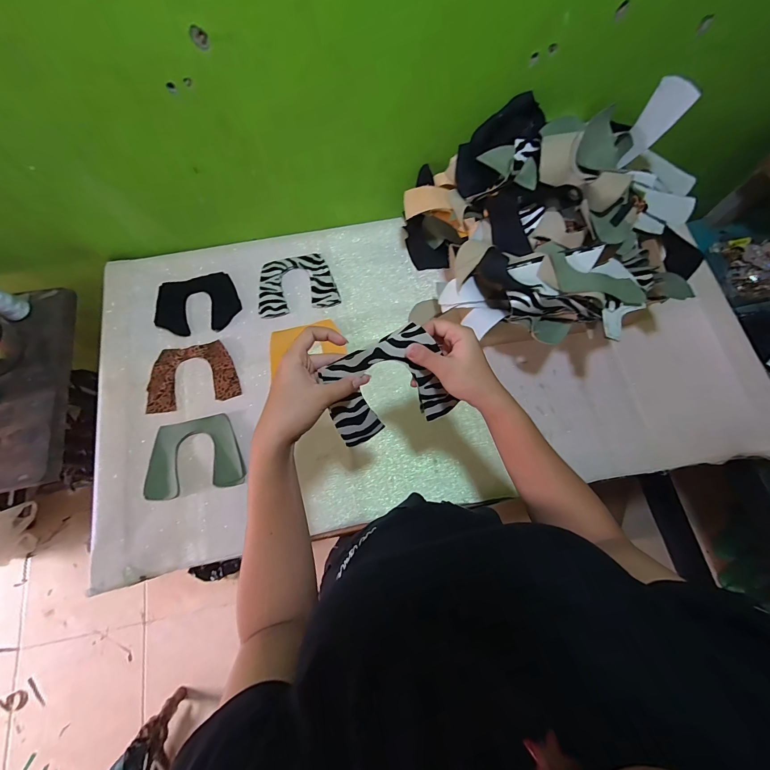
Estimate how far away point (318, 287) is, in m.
0.696
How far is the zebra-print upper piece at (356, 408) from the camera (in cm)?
39.6
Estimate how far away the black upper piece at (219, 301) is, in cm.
69.0
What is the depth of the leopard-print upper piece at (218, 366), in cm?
64.8
